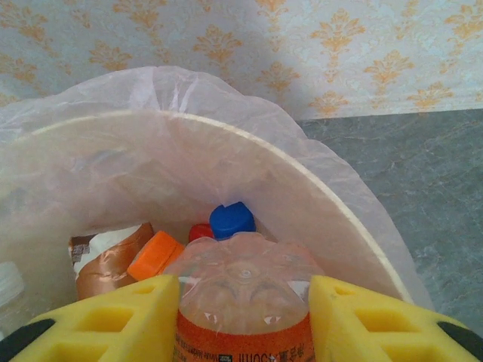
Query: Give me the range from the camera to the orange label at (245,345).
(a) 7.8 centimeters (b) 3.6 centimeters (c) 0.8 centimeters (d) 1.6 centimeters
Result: a
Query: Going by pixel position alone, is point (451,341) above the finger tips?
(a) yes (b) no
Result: b
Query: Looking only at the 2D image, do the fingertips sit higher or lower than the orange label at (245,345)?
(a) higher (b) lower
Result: a
